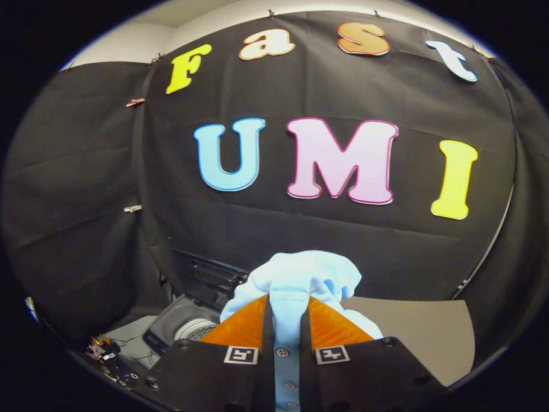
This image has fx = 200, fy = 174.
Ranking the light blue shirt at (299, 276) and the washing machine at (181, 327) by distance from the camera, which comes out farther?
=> washing machine
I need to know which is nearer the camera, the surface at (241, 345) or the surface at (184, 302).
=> surface at (241, 345)
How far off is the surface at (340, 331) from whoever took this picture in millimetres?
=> 79
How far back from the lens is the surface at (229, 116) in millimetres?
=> 692
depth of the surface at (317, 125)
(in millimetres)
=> 588
